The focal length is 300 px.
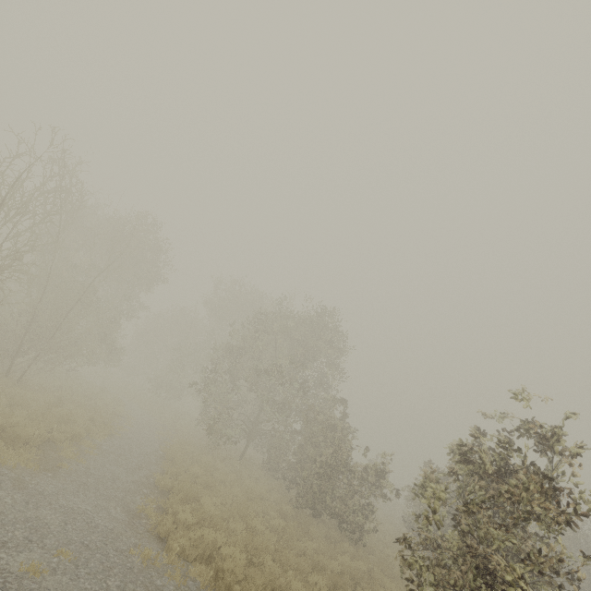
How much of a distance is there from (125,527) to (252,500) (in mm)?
7208

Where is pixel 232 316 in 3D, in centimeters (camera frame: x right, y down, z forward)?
(-690, 227, 3225)

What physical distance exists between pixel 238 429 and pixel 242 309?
1614 centimetres

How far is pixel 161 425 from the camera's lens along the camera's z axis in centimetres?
2286

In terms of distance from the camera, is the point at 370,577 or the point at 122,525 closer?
the point at 122,525

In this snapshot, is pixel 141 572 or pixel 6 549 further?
pixel 141 572

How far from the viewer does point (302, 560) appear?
891cm

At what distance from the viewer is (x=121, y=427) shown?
53.2 feet

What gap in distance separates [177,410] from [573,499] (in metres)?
31.3

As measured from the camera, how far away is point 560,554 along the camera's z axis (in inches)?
176

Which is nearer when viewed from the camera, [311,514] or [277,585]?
[277,585]

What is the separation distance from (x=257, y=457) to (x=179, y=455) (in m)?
10.9

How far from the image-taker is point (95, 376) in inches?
1246

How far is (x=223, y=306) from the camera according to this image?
32156mm

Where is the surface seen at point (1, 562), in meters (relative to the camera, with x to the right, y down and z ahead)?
(-4.74, 4.31, 4.76)

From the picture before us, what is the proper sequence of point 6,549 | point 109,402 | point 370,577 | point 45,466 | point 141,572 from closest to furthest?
point 6,549
point 141,572
point 45,466
point 370,577
point 109,402

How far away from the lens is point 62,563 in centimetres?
530

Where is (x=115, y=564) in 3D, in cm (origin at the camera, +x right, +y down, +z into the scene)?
(-356, 534, 586)

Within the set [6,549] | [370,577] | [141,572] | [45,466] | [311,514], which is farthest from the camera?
[311,514]

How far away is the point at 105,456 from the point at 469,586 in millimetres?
12464

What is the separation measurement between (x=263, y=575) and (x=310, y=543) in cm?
425

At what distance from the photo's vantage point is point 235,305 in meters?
33.3

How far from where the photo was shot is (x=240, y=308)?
3278cm
